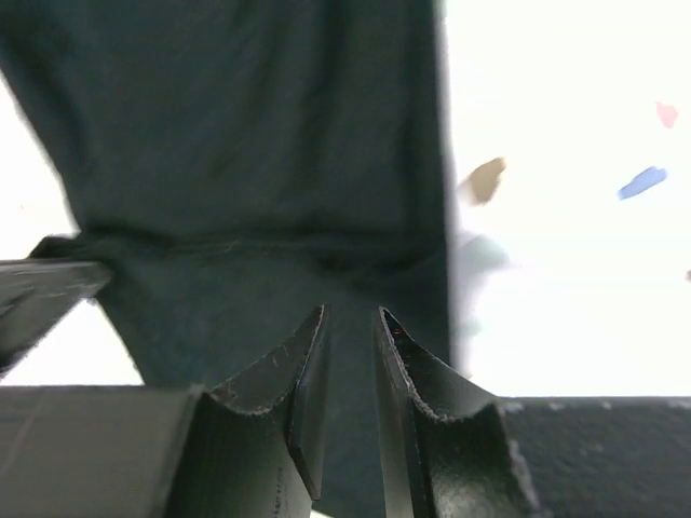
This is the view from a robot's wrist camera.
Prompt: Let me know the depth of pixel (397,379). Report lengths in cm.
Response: Roughly 8.9 centimetres from the viewpoint.

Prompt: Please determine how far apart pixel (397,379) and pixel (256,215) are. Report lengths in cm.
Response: Close to 13.4 centimetres.

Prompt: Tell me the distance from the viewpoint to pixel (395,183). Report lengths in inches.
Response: Depth: 6.5 inches.

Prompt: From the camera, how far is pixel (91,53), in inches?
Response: Somewhere near 8.0 inches.

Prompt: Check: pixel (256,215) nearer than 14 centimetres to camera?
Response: no

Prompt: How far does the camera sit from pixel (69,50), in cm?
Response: I'd say 21.0 centimetres.

